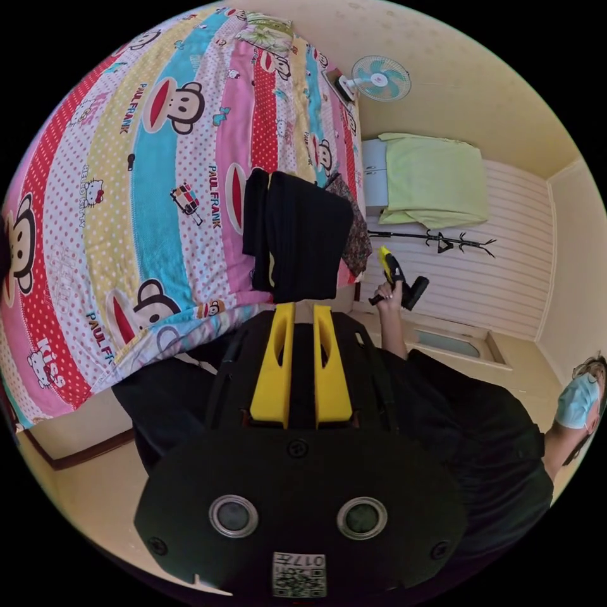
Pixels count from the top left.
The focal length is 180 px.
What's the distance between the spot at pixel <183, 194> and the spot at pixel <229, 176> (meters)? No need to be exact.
0.13 m
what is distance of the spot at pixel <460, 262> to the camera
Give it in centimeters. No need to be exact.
159 cm
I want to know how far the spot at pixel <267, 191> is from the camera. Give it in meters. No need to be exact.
0.38 m
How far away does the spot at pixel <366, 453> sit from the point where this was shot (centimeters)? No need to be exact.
4 cm
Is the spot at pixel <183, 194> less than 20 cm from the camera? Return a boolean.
False
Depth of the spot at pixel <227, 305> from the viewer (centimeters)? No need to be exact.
41 cm
